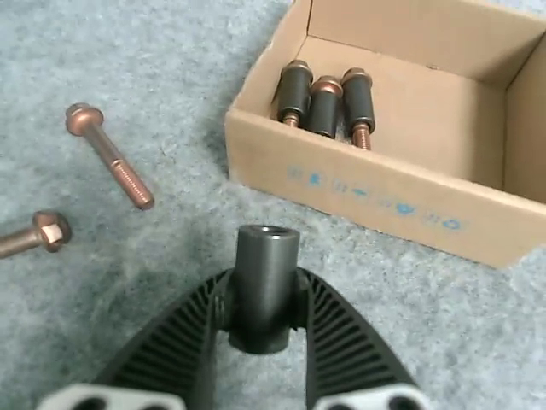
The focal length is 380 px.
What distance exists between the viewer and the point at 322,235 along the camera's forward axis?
0.647ft

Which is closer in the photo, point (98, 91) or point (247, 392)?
point (247, 392)

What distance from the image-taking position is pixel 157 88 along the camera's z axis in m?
0.24

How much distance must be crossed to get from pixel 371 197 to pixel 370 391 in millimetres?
114

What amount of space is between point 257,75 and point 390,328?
137 millimetres

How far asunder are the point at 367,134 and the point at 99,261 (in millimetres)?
156

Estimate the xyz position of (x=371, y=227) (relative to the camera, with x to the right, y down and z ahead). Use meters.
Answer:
(0.046, 0.012, 0.201)

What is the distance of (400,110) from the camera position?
0.25 metres

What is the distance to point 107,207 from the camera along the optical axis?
19.6cm

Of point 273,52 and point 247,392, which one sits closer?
point 247,392

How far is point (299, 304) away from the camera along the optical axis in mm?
118

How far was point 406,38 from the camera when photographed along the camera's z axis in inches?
10.51

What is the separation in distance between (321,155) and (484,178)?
4.61 inches

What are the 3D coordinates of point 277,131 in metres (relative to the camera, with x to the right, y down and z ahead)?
(-0.002, -0.032, 0.165)

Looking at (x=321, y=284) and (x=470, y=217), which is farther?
(x=470, y=217)

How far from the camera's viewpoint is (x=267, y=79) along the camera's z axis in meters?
0.21

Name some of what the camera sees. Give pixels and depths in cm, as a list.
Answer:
- black sleeve (266, 277): 11.5 cm
- box wall (384, 196): 17.6 cm

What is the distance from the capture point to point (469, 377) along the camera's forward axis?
167mm
